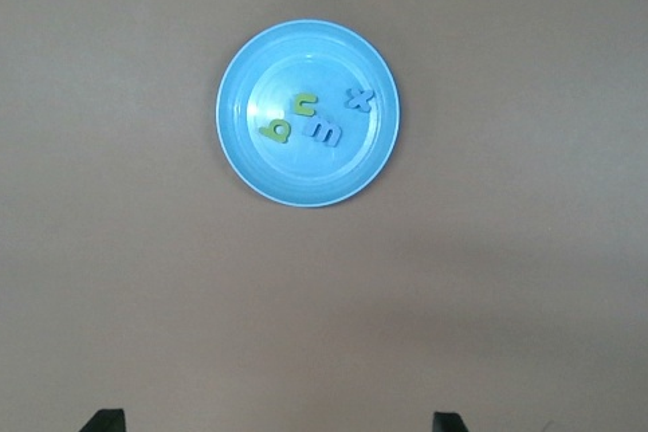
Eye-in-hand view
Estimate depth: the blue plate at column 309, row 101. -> ~22.8 in
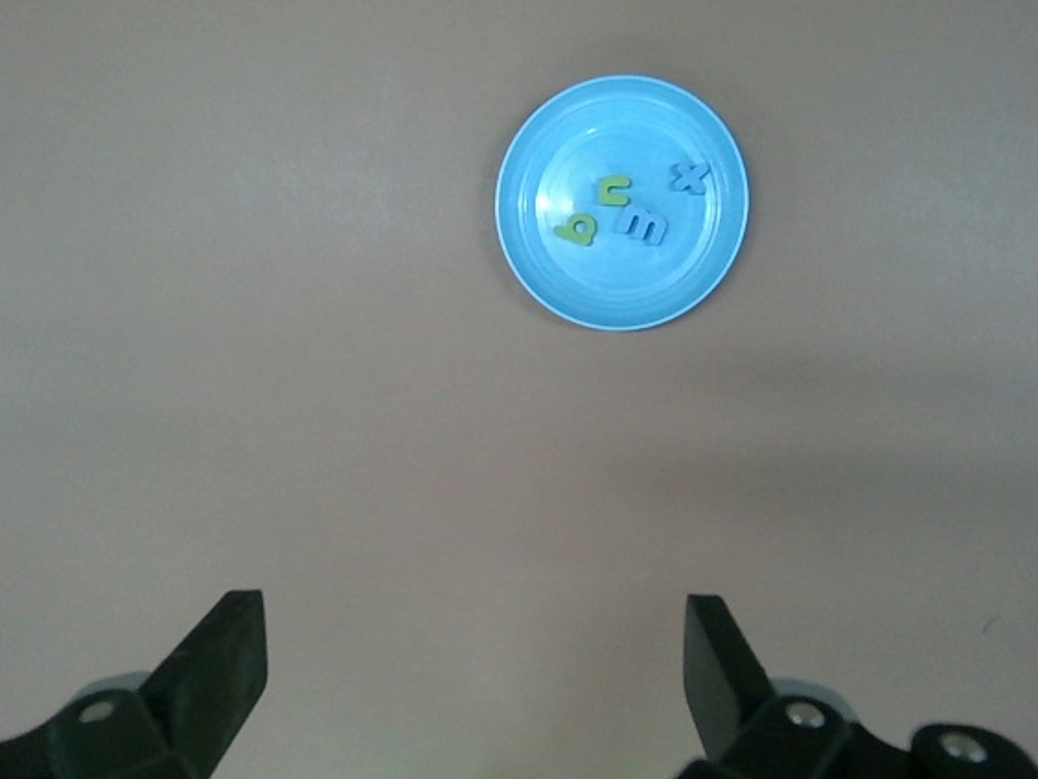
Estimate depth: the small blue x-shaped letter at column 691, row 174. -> ~22.6 in
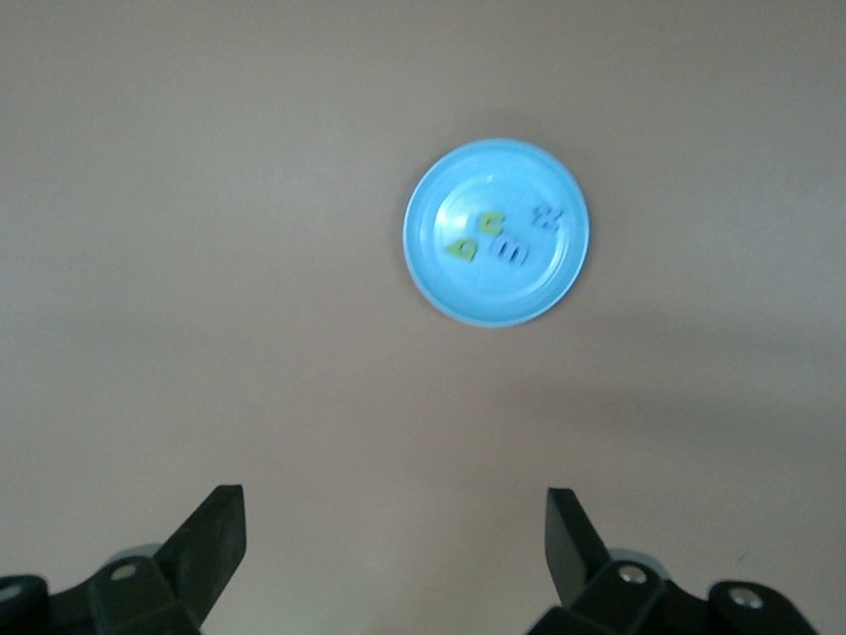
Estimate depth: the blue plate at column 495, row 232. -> ~22.5 in
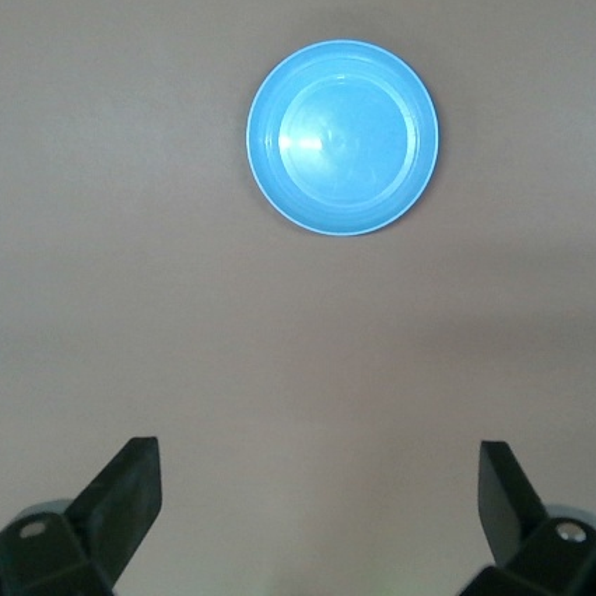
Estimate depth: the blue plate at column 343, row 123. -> ~22.7 in
